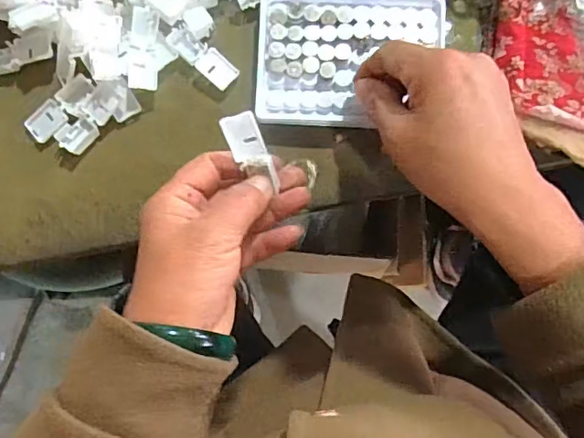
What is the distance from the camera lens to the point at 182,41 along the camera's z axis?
0.38 metres

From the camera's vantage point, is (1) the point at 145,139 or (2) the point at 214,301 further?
(1) the point at 145,139

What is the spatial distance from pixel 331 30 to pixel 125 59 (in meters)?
0.14

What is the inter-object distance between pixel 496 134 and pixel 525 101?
0.344 ft

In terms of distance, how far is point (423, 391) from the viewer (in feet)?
1.18

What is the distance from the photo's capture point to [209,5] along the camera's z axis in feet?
1.25

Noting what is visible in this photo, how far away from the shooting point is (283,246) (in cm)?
31.2

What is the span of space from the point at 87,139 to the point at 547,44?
32.9cm

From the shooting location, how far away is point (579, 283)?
0.814ft

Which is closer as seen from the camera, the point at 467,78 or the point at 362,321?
the point at 467,78

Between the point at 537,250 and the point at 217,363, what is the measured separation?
0.17 m

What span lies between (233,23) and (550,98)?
23.2 cm

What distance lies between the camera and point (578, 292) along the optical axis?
0.25 meters

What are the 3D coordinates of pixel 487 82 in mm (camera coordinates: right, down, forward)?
(106, -74, 281)

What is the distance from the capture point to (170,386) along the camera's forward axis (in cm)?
25.1

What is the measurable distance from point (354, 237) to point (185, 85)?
1.532 feet

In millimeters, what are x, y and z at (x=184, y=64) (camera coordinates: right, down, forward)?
(-77, -111, 378)

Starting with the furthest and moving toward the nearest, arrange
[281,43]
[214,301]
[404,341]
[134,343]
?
[404,341], [281,43], [214,301], [134,343]

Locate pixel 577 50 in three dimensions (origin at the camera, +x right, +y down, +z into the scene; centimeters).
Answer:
(20.0, -11.8, 36.3)

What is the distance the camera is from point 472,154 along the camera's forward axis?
0.890 ft

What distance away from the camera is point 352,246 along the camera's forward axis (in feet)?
2.63

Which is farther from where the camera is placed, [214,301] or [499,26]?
[499,26]

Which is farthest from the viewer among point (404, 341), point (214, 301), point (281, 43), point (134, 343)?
point (404, 341)
